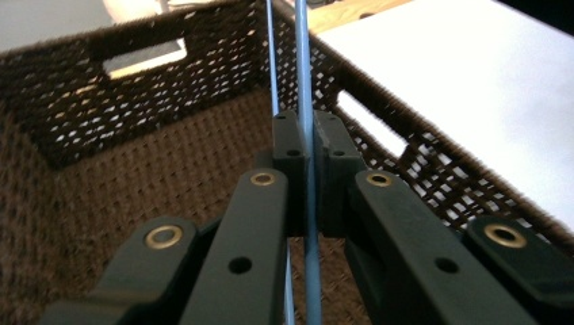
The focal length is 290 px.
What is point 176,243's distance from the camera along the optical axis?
0.061 m

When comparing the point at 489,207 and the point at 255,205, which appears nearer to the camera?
the point at 255,205

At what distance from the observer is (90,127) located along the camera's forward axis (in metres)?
0.302

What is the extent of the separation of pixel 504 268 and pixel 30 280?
0.848ft

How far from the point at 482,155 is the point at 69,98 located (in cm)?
44.7

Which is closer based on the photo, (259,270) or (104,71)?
(259,270)

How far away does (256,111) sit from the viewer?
36.4cm

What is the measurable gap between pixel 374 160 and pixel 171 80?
0.231 meters

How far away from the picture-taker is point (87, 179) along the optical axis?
0.962 ft

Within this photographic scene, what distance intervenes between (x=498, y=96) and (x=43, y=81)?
539mm

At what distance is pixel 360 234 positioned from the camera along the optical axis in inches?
3.28

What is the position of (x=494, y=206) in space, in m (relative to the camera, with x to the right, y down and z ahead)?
(0.131, 0.028, 0.184)

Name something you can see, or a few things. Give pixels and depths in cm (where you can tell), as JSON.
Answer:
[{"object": "woven floor", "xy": [148, 176], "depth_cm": 29.8}, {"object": "blue hanger", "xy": [306, 102]}]

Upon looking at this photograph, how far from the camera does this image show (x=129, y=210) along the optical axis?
275mm

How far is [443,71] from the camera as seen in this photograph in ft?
1.450

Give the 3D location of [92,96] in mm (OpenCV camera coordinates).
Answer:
(-190, -65, 285)

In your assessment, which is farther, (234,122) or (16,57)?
(234,122)

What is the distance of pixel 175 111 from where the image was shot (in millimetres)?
351
